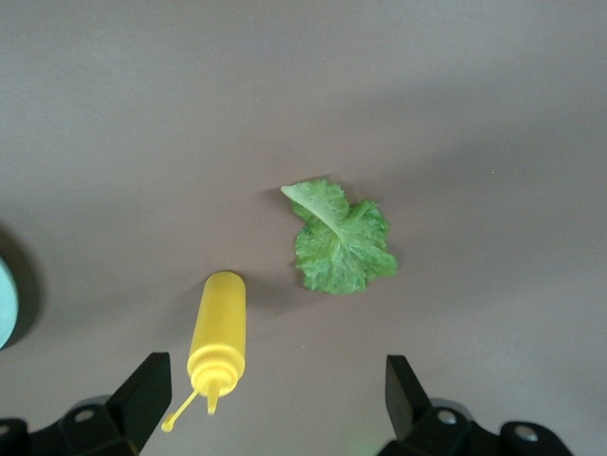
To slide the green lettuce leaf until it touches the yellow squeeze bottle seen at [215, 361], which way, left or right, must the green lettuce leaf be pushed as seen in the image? Left.
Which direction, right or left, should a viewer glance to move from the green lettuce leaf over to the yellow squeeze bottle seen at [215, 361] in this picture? Left.
